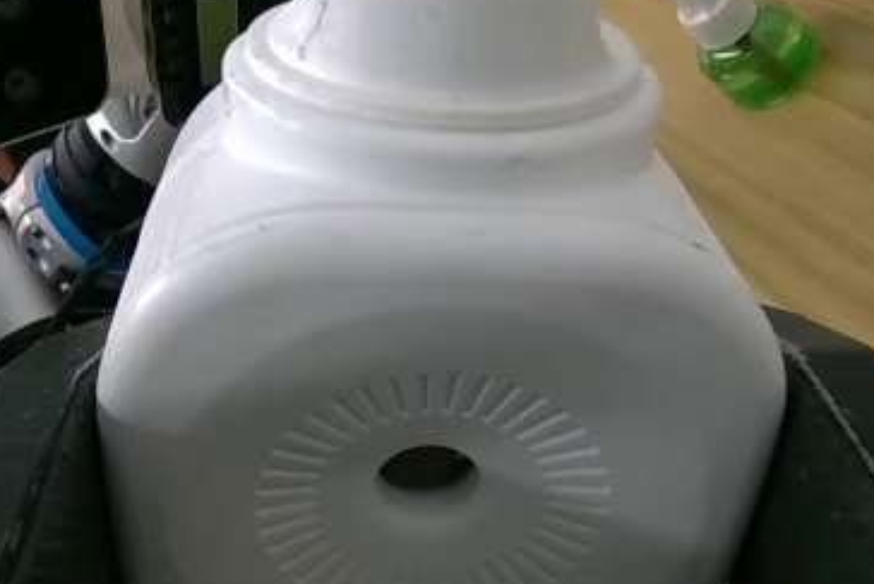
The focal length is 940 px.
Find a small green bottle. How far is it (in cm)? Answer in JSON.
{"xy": [759, 54], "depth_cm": 41.5}
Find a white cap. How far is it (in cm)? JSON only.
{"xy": [719, 13], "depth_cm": 40.9}
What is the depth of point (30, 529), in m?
0.063
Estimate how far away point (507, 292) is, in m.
0.068
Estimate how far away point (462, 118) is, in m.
0.069
